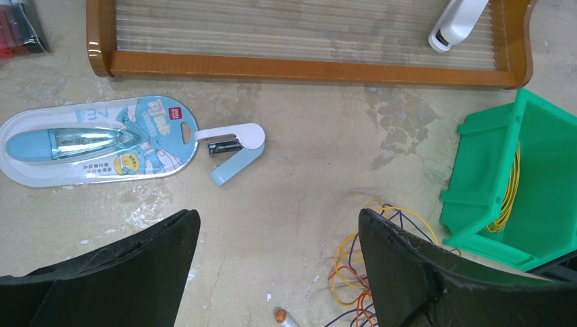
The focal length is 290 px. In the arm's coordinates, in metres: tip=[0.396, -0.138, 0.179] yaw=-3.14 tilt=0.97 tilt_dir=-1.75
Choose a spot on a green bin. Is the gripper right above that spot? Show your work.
Green bin: at (529, 242)
Going straight down, the gripper lands at: (245, 207)
Gap right in the image ~ 0.331 m
Gap up in the image ~ -0.041 m
Image right, in the arm's axes = (cos(yaw), sin(yaw)) = (cos(-3.14), sin(-3.14)) = (-1.000, -0.002)
Image up, in the arm's axes = (-sin(yaw), cos(yaw)) = (0.002, -1.000)
Move = gap right * image right + gap up * image up = 0.331 * (-1.000, -0.002) + (-0.041) * (0.002, -1.000) = (-0.331, 0.040) m
Goal = tip + move = (0.396, -0.138) + (-0.331, 0.040) = (0.065, -0.098) m
Distance to move = sqrt((-0.331)**2 + 0.040**2) = 0.333 m
Lined up (within 0.02 m)? 0.333 >= 0.02, so no
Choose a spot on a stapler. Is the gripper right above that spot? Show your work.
Stapler: at (245, 142)
Going straight down, the gripper lands at: (245, 207)
Gap right in the image ~ -0.004 m
Gap up in the image ~ 0.063 m
Image right, in the arm's axes = (cos(yaw), sin(yaw)) = (cos(-3.14), sin(-3.14)) = (-1.000, -0.002)
Image up, in the arm's axes = (-sin(yaw), cos(yaw)) = (0.002, -1.000)
Move = gap right * image right + gap up * image up = -0.004 * (-1.000, -0.002) + 0.063 * (0.002, -1.000) = (0.004, -0.063) m
Goal = tip + move = (0.396, -0.138) + (0.004, -0.063) = (0.400, -0.201) m
Distance to move = sqrt(0.004**2 + (-0.063)**2) = 0.063 m
Lined up (within 0.02 m)? 0.063 >= 0.02, so no
